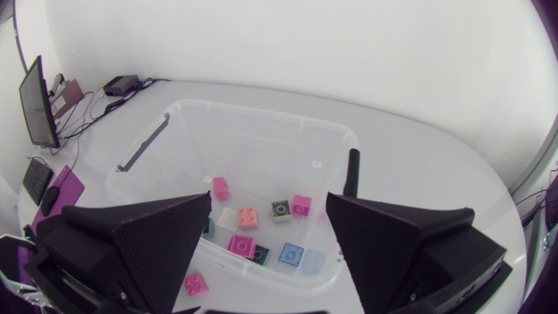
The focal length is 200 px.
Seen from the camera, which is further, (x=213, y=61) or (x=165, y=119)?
(x=213, y=61)

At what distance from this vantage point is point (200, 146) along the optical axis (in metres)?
0.345

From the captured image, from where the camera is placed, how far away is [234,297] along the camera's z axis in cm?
23.9

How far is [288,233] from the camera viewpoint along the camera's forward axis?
31.6 cm

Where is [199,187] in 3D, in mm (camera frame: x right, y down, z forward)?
(-150, 85, 388)

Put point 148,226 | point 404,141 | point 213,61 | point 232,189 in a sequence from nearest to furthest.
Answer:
point 148,226
point 232,189
point 404,141
point 213,61

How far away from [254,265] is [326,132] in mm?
177

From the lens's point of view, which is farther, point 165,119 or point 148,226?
point 165,119

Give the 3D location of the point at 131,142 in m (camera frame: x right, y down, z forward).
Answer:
(-0.429, -0.013, 0.500)

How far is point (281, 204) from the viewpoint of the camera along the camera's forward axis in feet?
1.094

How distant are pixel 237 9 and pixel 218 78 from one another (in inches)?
10.85

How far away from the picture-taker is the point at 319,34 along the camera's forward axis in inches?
18.33

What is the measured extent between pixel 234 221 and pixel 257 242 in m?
0.058

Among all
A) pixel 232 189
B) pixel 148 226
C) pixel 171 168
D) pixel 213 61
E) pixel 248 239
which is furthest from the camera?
pixel 213 61

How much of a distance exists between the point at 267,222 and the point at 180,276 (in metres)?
0.277

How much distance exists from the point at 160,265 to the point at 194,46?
72.9 centimetres

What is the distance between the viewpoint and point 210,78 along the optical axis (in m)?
0.696

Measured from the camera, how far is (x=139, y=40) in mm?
648

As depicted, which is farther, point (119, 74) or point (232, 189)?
point (119, 74)

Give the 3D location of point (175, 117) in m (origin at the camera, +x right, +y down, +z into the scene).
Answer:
(-0.156, -0.049, 0.297)

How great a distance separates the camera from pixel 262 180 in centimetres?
35.1

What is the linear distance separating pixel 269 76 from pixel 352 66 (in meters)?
0.264

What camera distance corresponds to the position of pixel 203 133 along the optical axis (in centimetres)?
32.0
